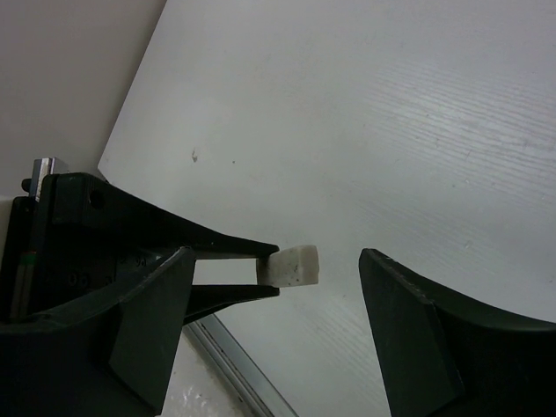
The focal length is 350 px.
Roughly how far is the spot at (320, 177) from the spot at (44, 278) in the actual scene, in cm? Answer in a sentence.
It comes to 26.8 cm.
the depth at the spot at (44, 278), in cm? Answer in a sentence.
It's about 12.8 cm away.
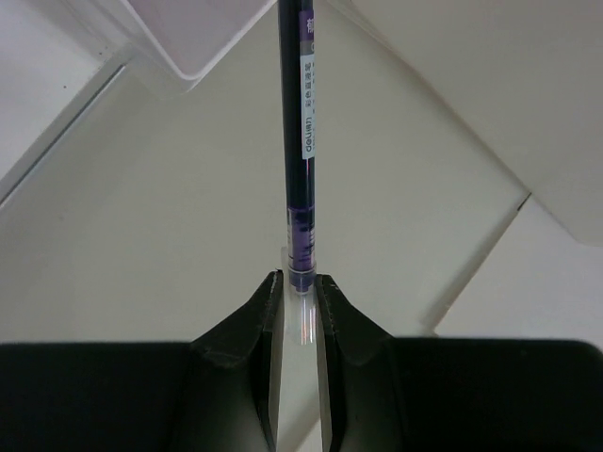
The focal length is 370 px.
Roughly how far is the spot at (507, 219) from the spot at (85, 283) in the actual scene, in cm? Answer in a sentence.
It comes to 53.7 cm.
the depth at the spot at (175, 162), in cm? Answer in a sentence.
It's about 44.8 cm away.
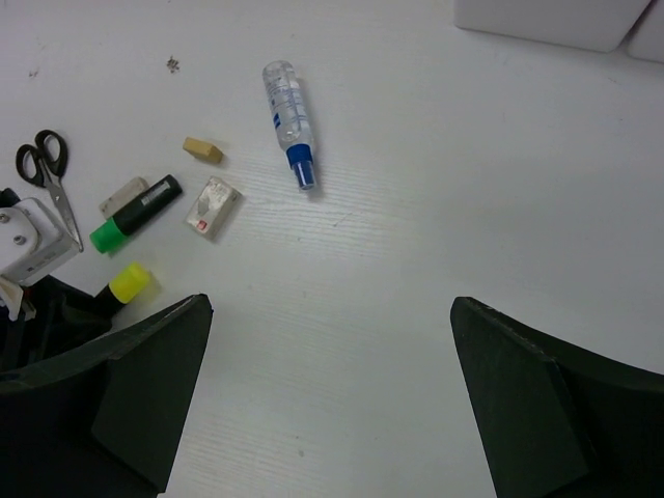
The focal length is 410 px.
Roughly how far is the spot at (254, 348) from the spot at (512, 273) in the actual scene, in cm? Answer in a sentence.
It comes to 22.7 cm.
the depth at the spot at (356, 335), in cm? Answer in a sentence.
It's about 34.5 cm away.
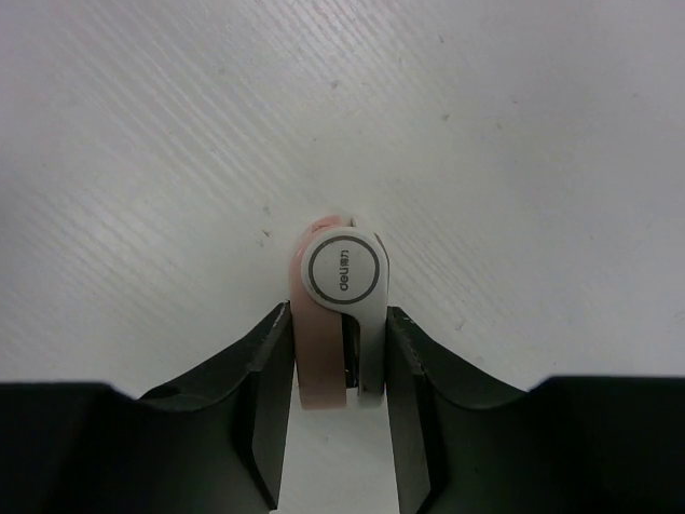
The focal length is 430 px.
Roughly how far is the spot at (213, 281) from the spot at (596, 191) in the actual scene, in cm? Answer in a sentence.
It comes to 14.3 cm.
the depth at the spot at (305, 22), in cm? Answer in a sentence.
It's about 13.3 cm away.
